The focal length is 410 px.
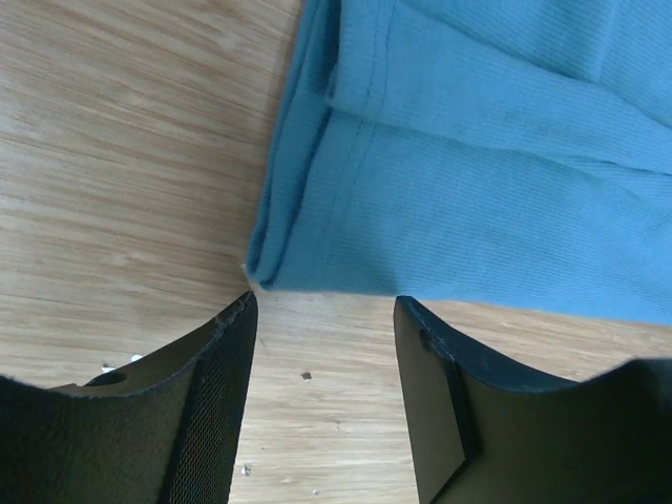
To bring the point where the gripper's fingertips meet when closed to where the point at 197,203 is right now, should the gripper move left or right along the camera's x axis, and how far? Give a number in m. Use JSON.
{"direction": "left", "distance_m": 0.041}

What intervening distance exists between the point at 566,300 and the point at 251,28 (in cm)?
17.3

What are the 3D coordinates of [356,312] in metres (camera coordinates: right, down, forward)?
(0.008, 0.024, 0.171)

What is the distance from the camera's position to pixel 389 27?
0.395ft

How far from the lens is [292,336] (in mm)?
165

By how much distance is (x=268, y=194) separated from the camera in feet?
0.446

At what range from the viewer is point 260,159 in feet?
0.434

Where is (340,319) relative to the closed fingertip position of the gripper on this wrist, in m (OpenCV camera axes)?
(0.005, 0.009, 0.021)

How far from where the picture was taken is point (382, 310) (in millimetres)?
175

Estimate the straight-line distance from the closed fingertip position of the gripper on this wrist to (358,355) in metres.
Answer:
0.043

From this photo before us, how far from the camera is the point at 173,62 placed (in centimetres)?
11.3

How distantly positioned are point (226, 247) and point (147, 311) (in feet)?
0.114

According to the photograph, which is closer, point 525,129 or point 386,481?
point 525,129

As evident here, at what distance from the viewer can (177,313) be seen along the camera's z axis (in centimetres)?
14.4

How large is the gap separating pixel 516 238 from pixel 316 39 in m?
0.108

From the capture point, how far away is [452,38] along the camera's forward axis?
0.127 metres

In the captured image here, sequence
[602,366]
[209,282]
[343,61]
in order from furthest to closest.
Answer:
1. [602,366]
2. [209,282]
3. [343,61]

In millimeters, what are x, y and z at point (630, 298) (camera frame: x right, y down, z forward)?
(149, 23, 207)

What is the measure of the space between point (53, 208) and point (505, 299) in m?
0.169

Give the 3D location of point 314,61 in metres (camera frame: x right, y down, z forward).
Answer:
(-0.007, -0.058, 0.123)

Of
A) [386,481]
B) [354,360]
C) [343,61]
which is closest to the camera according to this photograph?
[343,61]

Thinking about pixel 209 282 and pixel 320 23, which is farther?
pixel 209 282

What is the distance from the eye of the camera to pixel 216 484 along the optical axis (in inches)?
3.80

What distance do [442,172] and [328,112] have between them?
0.155 feet

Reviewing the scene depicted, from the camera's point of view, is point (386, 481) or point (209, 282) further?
point (386, 481)

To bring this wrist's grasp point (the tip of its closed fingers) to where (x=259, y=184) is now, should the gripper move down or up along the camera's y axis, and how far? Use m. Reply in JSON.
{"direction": "up", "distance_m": 0.041}
